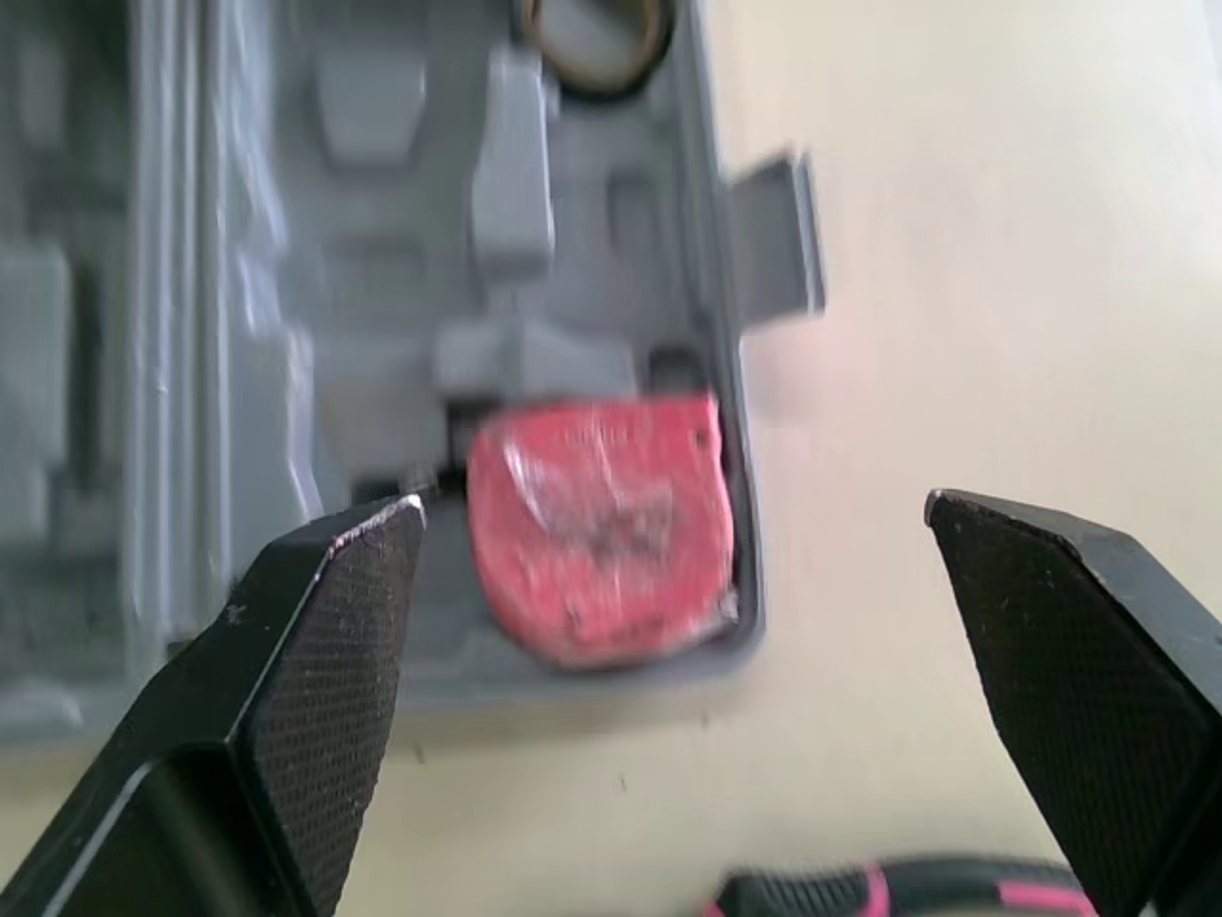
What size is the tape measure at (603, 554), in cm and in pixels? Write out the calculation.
Physical size ≈ 5.8 cm
Endpoints: (584, 400), (618, 663)
Size in the image = √((618 - 584)² + (663 - 400)²) = 265 px
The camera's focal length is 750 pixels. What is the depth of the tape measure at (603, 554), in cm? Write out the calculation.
Depth = focal length × physical size / size in the image = 750 × 5.8 / 265 = 16.4 cm
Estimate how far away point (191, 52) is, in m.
0.171
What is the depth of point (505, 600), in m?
0.154
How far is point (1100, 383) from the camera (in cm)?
21.6
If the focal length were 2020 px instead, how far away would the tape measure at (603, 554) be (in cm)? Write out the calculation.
Depth = focal length × physical size / size in the image = 2020 × 5.8 / 265 = 44.2 cm
